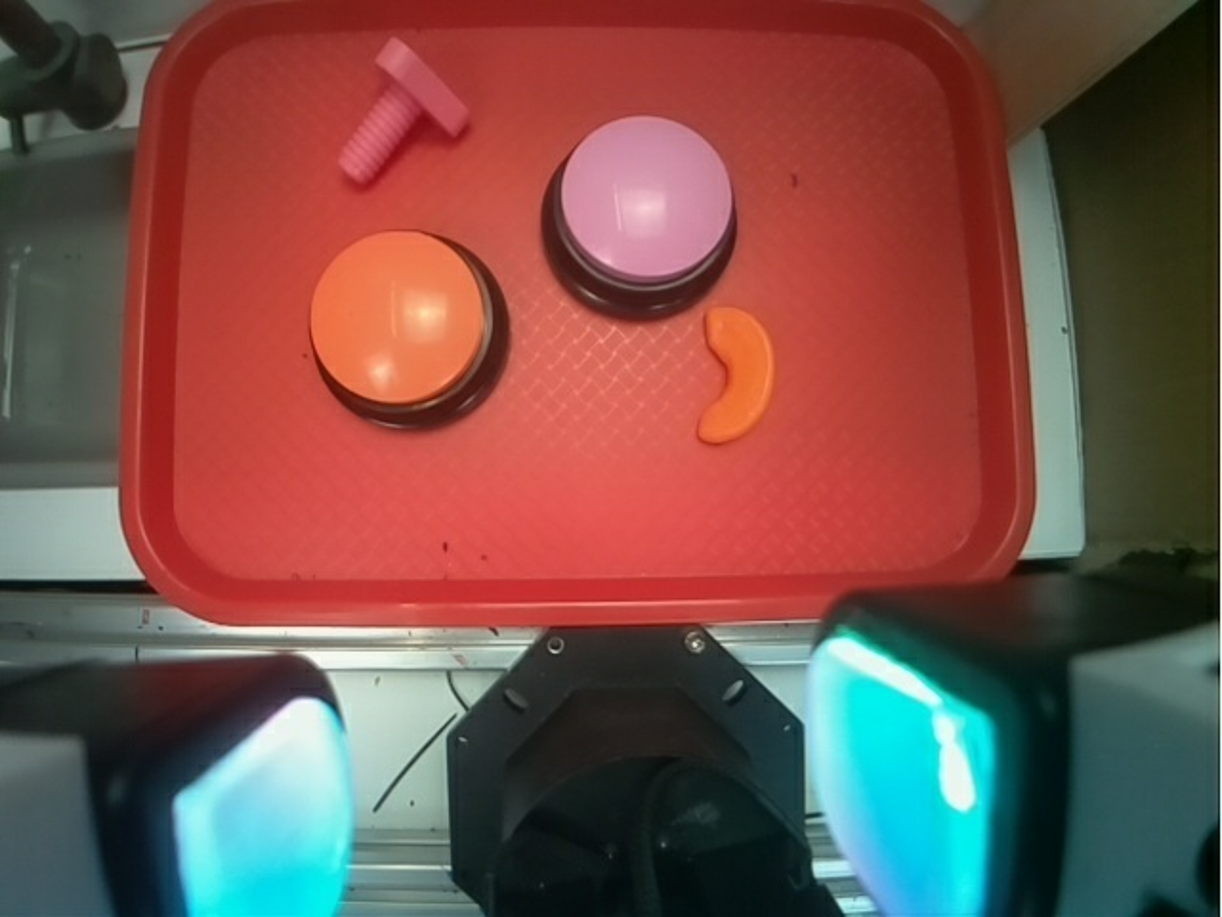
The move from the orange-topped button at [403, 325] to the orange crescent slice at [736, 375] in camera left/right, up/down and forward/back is 5.5 in right, 0.6 in down and 1.1 in forward.
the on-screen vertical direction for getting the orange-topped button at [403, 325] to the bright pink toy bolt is up
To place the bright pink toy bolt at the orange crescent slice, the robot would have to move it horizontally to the right in the image.
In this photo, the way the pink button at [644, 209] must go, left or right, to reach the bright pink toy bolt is left.
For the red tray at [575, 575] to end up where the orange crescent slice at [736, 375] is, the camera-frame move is 2.8 in right, 3.5 in up and 0.1 in back.
